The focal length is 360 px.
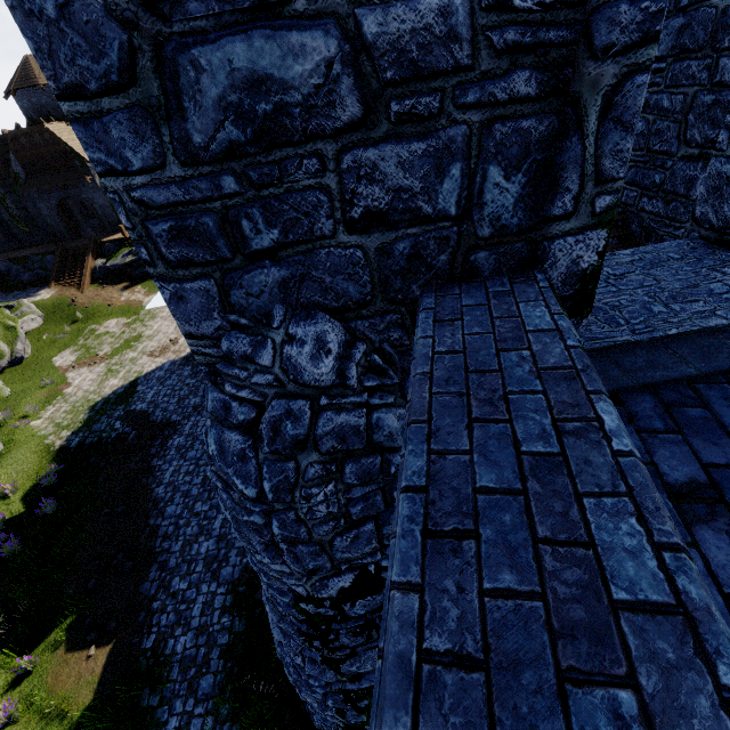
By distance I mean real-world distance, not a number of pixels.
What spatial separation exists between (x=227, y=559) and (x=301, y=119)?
13.5m

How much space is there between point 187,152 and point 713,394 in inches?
168

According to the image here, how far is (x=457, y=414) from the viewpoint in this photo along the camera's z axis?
1811mm

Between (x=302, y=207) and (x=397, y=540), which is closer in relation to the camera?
(x=397, y=540)

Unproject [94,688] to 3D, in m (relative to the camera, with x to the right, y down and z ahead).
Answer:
(-7.42, 8.85, 9.99)

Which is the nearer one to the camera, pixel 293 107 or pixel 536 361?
pixel 536 361

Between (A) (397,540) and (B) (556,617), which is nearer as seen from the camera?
(B) (556,617)

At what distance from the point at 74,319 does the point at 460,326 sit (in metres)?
35.6

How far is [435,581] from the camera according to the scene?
123 centimetres

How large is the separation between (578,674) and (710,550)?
1781mm

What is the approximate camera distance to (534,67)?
2.18 meters

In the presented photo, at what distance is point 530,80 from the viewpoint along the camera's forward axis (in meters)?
2.22

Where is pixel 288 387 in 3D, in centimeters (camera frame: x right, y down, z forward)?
(-64, 18, 303)

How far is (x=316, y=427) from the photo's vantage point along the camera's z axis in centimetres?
316

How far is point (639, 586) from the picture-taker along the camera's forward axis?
1129mm

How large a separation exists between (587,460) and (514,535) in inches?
18.9

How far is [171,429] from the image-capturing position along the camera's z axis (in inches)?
704

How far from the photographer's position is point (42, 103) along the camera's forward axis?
31750 millimetres

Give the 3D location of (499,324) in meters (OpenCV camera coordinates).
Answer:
(0.87, -0.26, 2.38)

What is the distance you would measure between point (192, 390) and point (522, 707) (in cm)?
2144

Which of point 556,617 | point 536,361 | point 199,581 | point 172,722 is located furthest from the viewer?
point 199,581

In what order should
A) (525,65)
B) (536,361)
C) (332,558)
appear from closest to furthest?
(536,361)
(525,65)
(332,558)

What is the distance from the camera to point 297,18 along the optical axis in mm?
1959
